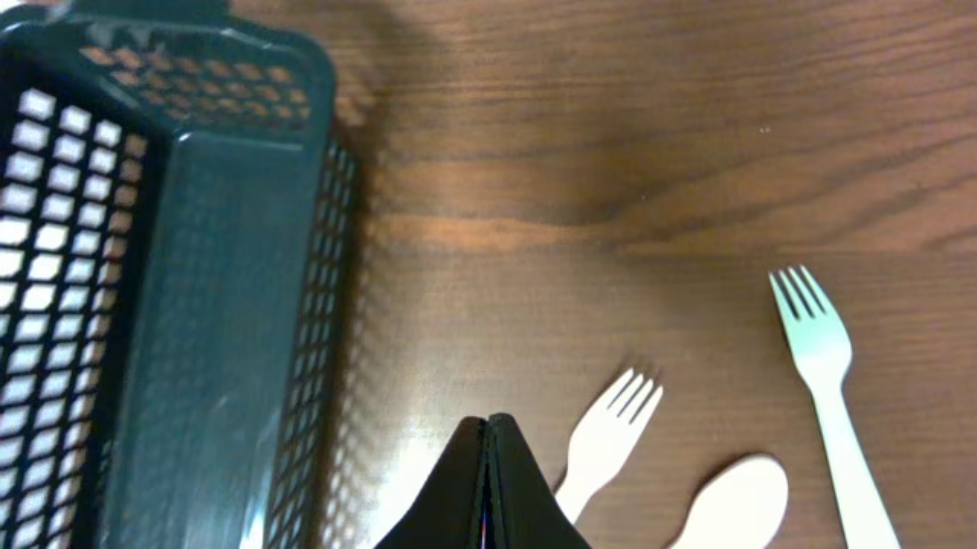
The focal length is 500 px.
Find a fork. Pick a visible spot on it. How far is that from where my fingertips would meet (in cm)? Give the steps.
Where the fingertips would meet: pixel (482, 453), depth ≈ 9.5 cm
Fork: pixel (612, 424), depth ≈ 23.3 cm
Ahead = object depth - fingertip depth = 23.3 - 9.5 = 13.8 cm
Right of the fingertips ≈ 6.1 cm
Down from the fingertips ≈ 3.7 cm
Straight-line distance = √(ahead² + right² + down²) = √(13.8² + 6.1² + 3.7²) = 15.5 cm
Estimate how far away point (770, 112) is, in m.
0.241
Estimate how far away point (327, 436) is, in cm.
24.0
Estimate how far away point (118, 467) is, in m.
0.242
